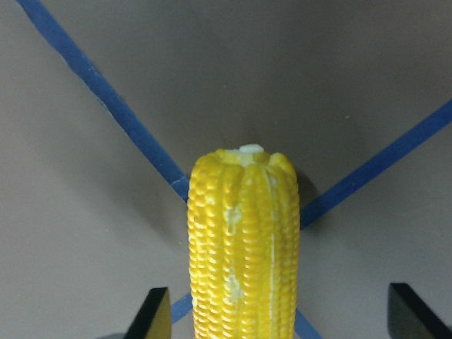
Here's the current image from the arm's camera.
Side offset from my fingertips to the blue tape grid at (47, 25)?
left 11.1 centimetres
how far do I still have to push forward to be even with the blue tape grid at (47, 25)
2.8 centimetres
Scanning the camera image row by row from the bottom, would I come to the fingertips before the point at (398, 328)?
no
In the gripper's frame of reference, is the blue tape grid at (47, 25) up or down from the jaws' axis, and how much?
up 12.4 centimetres
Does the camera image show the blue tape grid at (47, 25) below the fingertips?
no
